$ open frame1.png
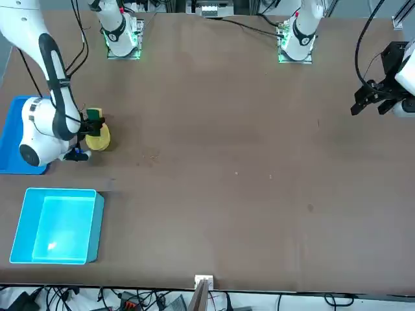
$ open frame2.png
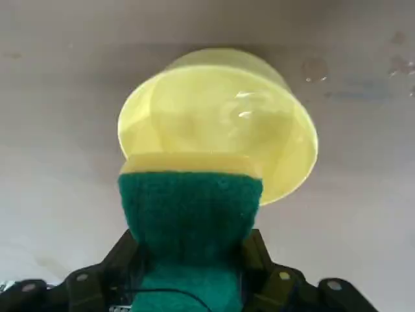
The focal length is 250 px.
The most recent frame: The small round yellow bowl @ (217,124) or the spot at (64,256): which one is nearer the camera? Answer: small round yellow bowl @ (217,124)
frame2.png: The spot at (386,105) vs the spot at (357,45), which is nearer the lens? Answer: spot at (357,45)
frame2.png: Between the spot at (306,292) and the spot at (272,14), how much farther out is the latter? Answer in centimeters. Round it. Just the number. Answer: 4
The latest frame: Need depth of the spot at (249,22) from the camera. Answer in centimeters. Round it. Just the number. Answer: 14
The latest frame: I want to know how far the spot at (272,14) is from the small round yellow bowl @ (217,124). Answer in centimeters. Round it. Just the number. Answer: 8
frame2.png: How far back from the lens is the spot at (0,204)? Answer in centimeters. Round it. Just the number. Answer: 36
